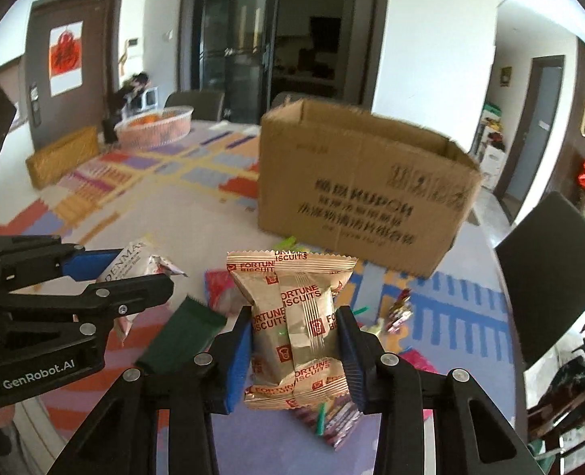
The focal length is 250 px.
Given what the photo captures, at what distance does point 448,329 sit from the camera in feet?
0.716

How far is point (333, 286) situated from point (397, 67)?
1.391 m

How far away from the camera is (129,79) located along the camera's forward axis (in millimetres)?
1573

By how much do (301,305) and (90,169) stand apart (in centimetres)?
71.0

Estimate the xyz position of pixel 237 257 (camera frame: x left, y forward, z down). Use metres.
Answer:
(0.026, 0.114, 0.009)

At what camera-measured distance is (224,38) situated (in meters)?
1.367

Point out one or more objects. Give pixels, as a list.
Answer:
- yellow woven box (63,155)

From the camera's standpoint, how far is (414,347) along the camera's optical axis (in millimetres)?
204

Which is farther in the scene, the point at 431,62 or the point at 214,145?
the point at 431,62

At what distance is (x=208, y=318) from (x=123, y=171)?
0.466m

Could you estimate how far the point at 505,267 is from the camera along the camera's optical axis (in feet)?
1.814

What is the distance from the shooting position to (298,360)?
92mm

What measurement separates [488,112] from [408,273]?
4096 millimetres

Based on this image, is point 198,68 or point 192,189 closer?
point 192,189

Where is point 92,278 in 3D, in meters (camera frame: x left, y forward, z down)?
(0.123, 0.115, 0.024)

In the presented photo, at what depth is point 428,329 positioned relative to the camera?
0.220m

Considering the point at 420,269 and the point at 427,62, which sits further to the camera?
the point at 427,62

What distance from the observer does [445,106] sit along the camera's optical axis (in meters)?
1.004
